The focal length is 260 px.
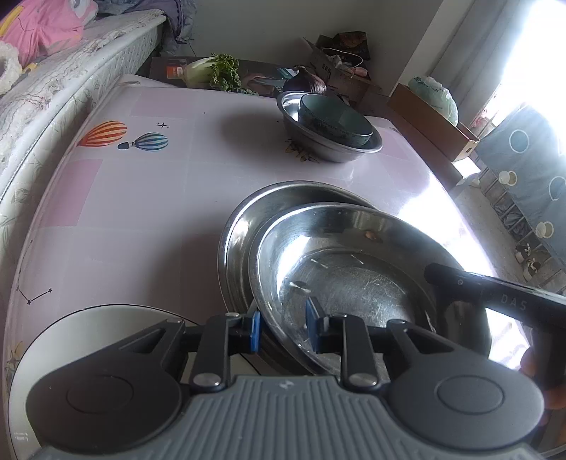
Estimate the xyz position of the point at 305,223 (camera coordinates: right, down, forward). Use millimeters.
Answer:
(14, -13, 189)

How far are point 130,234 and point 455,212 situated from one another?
498 mm

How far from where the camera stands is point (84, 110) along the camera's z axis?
0.393 metres

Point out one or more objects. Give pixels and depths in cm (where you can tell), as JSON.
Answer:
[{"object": "teal bowl", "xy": [336, 120]}, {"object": "steel bowl", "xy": [328, 149], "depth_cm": 32.6}, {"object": "white plate", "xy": [71, 325], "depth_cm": 11.4}]

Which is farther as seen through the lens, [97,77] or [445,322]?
[97,77]

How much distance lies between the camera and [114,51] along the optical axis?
426 millimetres

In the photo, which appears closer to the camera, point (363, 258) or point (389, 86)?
point (363, 258)

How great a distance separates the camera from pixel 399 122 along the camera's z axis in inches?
37.28

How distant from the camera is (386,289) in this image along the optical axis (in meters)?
0.192

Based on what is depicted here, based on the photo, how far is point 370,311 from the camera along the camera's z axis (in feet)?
0.577

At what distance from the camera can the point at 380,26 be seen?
1213 mm

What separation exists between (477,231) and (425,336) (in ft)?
6.146

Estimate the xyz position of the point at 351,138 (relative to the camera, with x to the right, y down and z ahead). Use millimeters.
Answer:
(87, -134, 322)

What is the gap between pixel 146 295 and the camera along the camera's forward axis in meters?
0.176

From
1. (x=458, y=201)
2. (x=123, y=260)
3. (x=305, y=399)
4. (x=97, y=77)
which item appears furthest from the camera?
(x=458, y=201)

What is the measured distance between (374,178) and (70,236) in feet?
1.281

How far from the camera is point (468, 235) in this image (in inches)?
15.12

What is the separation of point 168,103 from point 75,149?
0.162 metres
